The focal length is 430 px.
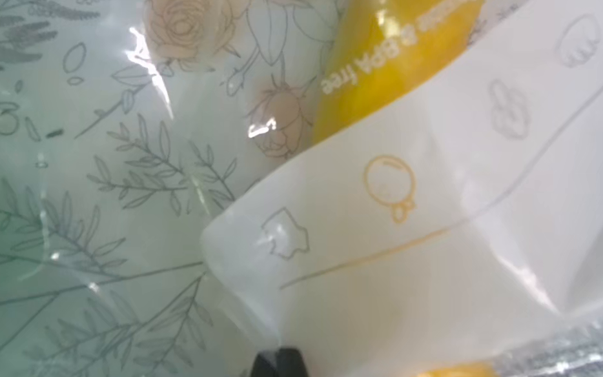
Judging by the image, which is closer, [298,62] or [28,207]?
[28,207]

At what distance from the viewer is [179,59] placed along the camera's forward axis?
121 mm

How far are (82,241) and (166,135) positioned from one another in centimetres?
3.3

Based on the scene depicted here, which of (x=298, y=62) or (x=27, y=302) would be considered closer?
(x=27, y=302)

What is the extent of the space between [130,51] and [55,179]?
0.038 m

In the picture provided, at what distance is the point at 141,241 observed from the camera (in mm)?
116

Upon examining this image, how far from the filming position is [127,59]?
4.62 inches

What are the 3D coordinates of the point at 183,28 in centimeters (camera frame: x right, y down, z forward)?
(-3.5, -4.4, 12.2)

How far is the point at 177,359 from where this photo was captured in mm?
117

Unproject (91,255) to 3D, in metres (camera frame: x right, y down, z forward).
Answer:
(-0.055, 0.016, 0.113)

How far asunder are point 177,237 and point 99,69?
0.049 metres

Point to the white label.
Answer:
(584, 155)

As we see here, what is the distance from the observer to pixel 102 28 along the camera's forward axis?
116 mm

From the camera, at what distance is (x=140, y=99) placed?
0.118 m

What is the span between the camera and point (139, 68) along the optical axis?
0.118 metres

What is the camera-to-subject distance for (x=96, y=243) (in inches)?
4.46
